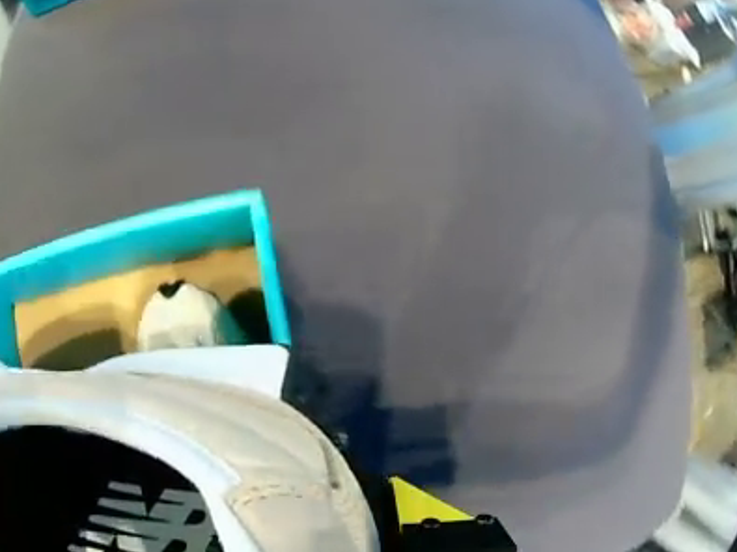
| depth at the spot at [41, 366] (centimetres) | 29 |
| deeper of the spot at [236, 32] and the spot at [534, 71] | spot at [534, 71] |
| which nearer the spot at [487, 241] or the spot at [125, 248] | spot at [125, 248] |
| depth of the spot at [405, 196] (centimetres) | 40 |
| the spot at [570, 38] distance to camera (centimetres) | 49 |
